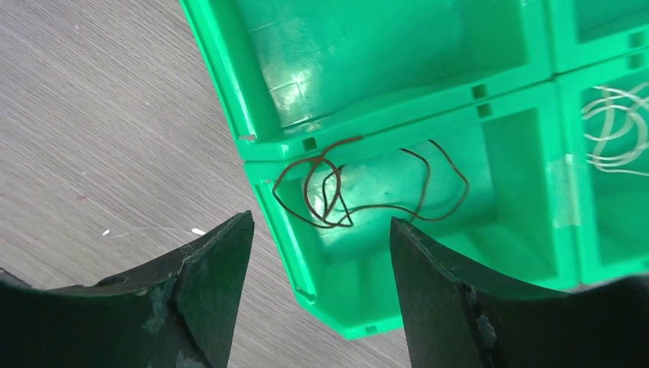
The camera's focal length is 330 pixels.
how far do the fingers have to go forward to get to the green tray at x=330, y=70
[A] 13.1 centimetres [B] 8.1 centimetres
A
